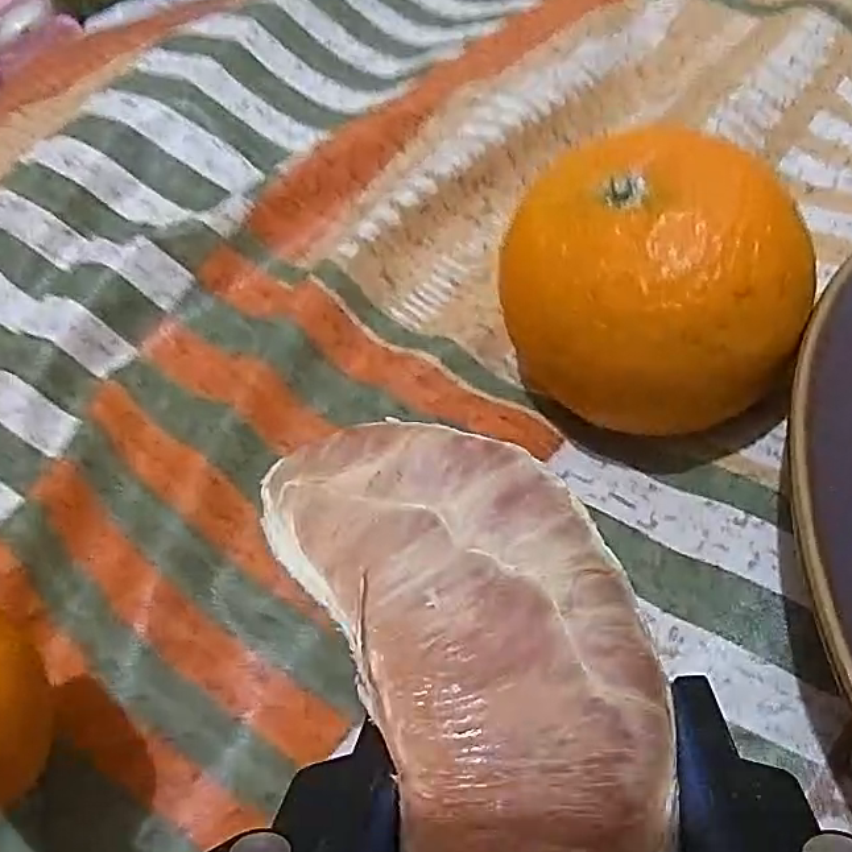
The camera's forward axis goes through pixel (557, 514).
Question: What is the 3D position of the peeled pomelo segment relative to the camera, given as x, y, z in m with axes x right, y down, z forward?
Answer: (-0.006, 0.016, 0.102)

